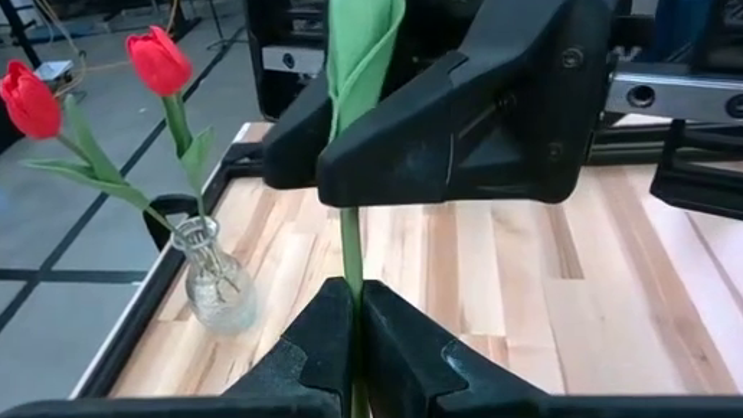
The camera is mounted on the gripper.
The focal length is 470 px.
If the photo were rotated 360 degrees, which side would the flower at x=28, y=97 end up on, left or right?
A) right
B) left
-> B
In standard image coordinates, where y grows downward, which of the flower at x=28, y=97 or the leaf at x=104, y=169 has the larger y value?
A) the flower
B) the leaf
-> B
